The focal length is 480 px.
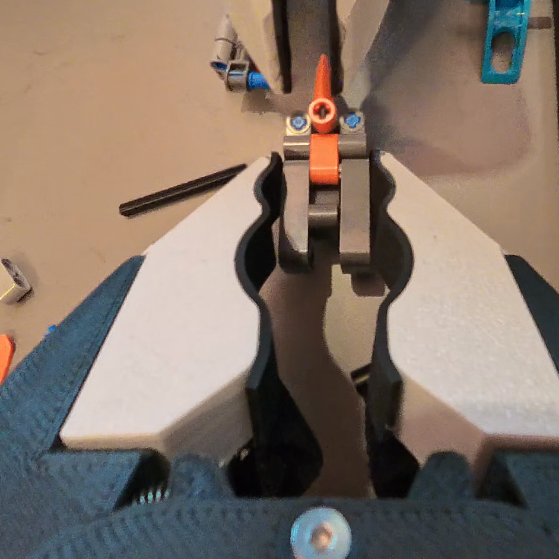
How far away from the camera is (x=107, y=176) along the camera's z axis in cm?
17.6

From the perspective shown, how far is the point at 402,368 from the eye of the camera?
0.237 ft

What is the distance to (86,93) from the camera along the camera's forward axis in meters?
0.183

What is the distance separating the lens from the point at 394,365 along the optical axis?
73 mm

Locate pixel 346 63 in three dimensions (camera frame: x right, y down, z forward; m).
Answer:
(0.018, -0.057, 0.117)

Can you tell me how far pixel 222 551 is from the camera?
0.176ft

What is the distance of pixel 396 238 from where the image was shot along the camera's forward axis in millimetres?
97

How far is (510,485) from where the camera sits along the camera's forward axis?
0.060 metres

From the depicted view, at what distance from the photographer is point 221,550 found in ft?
0.177

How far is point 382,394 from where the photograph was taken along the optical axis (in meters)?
0.076
